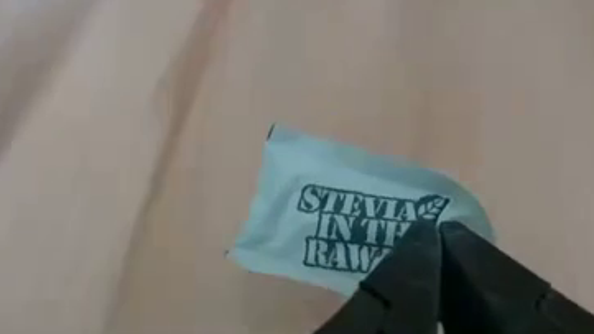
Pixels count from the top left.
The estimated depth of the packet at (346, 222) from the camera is 11.4 cm.
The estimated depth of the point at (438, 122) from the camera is 16.6 cm.
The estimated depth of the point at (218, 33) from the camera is 19.4 cm.
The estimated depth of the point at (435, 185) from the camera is 11.2 cm.
